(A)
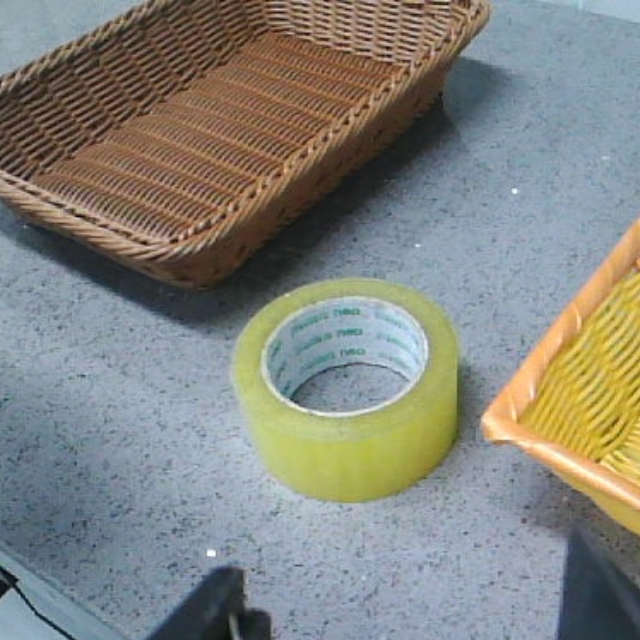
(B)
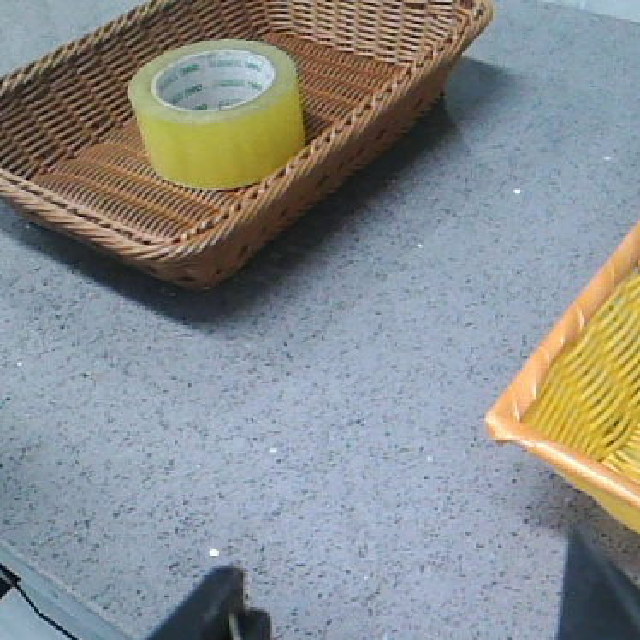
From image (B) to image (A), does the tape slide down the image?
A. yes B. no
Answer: A.
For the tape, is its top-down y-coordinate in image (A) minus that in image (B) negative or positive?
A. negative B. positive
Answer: B.
